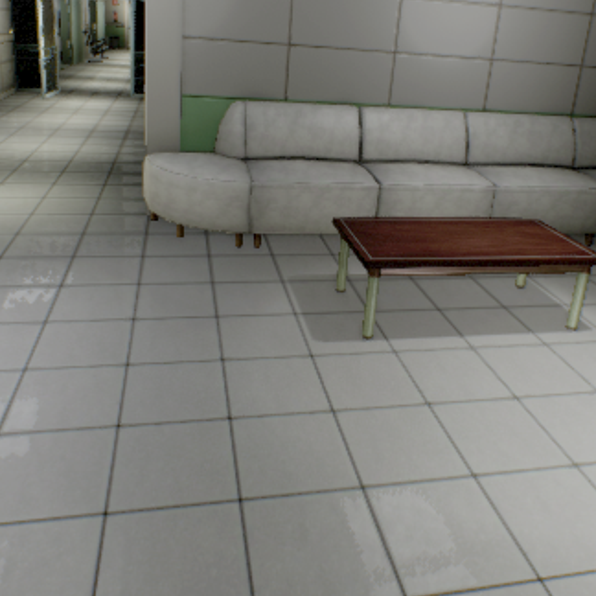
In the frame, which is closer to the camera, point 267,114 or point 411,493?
point 411,493

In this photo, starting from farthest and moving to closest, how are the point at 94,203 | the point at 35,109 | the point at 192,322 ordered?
the point at 35,109 → the point at 94,203 → the point at 192,322

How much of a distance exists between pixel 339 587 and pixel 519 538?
74 cm

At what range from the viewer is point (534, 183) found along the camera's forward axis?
5.10 metres

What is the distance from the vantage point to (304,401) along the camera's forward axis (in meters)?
3.06

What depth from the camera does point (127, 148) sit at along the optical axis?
25.7ft

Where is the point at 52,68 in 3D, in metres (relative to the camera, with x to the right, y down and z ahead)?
(-4.94, -4.65, 11.40)

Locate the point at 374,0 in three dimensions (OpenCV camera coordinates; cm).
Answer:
(69, -267, 491)

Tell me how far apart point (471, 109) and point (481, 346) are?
2916mm

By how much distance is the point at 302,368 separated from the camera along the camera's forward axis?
332cm

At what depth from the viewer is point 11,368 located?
3.15 meters

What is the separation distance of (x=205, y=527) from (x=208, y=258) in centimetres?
256

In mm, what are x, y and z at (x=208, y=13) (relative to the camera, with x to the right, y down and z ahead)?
(-763, -2434, 4720)

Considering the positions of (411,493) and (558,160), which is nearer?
(411,493)

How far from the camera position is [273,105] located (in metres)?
5.05

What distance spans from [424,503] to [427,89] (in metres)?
4.08

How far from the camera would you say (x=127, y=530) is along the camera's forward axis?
91.0 inches

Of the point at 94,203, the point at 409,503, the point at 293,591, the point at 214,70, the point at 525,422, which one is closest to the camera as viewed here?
the point at 293,591

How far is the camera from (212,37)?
4.81m

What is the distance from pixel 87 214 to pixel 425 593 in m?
4.31

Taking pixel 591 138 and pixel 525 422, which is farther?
pixel 591 138

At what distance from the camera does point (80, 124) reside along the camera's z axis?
9127mm

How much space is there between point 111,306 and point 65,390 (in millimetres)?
895
